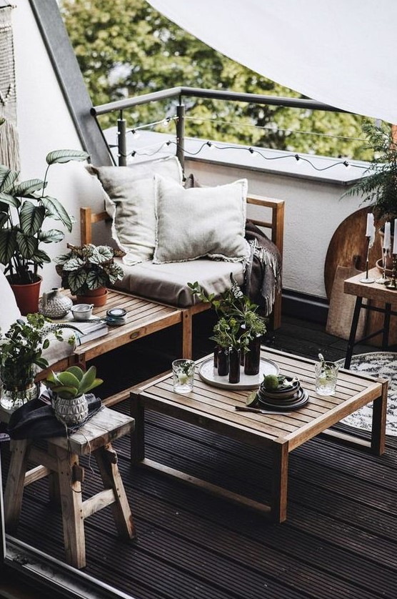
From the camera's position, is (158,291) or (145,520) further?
(158,291)

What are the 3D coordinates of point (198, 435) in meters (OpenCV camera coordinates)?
(0.00, 0.55, 3.20)

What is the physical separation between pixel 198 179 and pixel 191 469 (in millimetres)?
2333

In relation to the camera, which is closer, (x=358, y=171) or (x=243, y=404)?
(x=243, y=404)

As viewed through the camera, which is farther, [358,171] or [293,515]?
[358,171]

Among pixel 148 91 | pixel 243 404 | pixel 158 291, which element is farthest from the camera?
pixel 148 91

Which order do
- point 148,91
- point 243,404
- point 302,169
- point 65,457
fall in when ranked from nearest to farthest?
point 65,457, point 243,404, point 302,169, point 148,91

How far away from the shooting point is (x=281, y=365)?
3076 mm

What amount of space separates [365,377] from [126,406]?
1.06m

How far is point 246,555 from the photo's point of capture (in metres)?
2.43

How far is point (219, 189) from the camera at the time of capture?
416 centimetres

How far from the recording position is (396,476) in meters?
2.90

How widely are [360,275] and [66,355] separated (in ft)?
4.75

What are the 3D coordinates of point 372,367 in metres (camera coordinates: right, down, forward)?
(0.84, 0.33, 3.82)

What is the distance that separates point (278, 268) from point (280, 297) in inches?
10.8

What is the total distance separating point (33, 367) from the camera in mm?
2631

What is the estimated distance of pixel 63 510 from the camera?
2.30 metres

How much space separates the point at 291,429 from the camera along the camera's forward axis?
2.58m

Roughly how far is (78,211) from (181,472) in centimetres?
173

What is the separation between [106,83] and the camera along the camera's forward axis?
10.8 m

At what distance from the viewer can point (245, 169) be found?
15.0 ft

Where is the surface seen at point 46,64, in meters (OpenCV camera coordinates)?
(-0.76, -1.18, 3.97)

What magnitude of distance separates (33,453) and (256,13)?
2238mm
